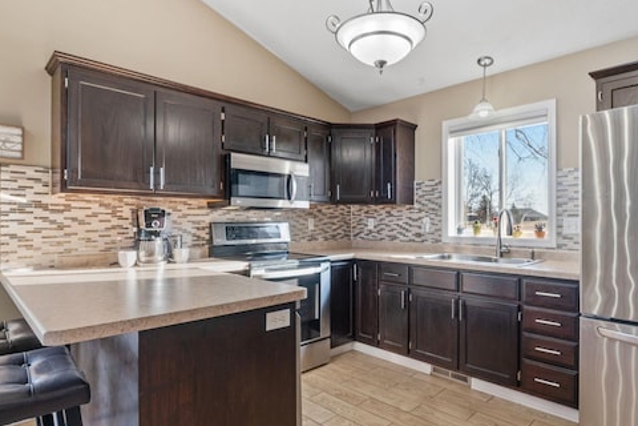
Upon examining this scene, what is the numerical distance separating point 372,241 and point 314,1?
94.5 inches

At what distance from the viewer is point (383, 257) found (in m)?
3.37

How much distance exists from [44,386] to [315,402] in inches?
70.7

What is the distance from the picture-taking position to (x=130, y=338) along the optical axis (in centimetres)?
136

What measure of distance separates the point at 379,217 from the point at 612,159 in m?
2.53

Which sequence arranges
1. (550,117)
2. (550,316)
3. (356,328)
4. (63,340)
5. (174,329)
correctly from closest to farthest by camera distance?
(63,340) → (174,329) → (550,316) → (550,117) → (356,328)

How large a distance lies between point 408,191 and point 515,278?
1.59 metres

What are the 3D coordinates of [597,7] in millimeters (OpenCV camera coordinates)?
(1812, -1334, 2438)

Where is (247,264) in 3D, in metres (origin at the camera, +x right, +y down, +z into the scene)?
(-0.52, 0.38, 2.99)

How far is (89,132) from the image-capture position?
8.49ft

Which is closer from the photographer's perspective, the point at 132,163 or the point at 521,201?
the point at 132,163

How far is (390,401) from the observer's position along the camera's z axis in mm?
2681

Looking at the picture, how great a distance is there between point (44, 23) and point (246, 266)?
6.70ft

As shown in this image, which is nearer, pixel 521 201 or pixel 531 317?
pixel 531 317

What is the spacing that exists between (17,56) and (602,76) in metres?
3.57

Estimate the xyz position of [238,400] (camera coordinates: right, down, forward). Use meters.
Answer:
(-0.30, 0.71, 1.53)

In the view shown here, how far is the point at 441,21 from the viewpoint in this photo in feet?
9.54

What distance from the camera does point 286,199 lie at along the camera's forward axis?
11.5 ft

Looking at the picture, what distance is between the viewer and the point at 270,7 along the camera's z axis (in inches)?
128

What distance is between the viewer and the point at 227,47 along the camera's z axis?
11.7 ft

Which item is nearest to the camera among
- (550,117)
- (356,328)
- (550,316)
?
(550,316)

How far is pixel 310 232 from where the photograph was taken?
165 inches

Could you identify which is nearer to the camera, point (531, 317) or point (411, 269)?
point (531, 317)
